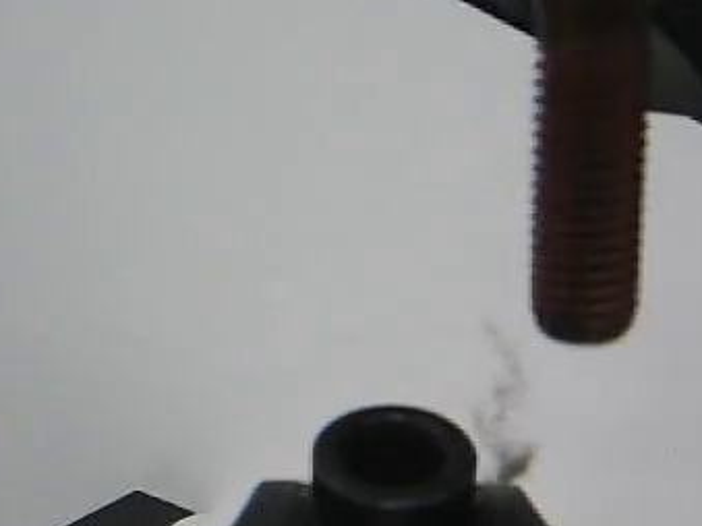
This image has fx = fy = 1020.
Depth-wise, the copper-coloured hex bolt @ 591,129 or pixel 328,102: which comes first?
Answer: copper-coloured hex bolt @ 591,129
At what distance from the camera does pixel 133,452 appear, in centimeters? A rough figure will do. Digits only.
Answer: 86
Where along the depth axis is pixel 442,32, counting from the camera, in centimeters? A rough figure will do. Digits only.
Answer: 64
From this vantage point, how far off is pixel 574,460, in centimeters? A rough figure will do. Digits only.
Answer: 68
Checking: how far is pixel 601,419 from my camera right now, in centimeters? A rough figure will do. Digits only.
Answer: 66
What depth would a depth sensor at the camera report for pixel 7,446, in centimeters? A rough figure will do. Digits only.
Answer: 92
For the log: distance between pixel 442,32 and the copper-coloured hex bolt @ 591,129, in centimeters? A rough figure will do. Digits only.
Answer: 57
